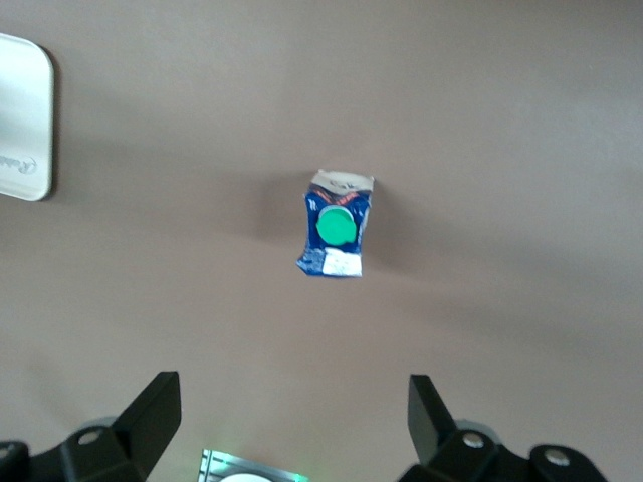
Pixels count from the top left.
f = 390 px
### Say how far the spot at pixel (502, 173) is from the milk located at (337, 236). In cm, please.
28.7

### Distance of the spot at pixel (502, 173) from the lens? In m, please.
0.504

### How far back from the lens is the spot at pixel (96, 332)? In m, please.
0.649

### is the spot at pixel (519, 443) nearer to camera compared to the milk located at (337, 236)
no

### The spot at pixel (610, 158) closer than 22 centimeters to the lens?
no

